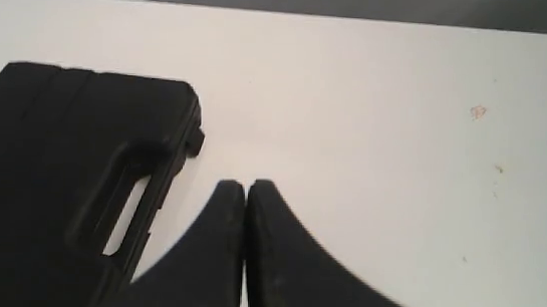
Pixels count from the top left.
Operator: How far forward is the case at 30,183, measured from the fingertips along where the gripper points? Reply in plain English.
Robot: Projected onto the approach axis, the distance from the fingertips to the case at 30,183 comes to 27.9 centimetres.
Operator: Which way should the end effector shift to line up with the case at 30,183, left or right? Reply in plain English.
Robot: The lateral correction needed for the case at 30,183 is to the left.
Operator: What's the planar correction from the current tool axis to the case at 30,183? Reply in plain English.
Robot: To center the case at 30,183 on the tool axis, the gripper moves 17.8 centimetres left and 14.1 centimetres down.
